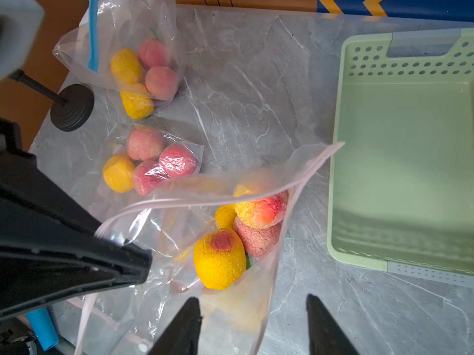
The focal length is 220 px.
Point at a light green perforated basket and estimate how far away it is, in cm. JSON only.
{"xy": [439, 207], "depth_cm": 31.4}
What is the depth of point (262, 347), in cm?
32.7
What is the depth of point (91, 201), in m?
0.466
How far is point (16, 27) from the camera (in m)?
0.072
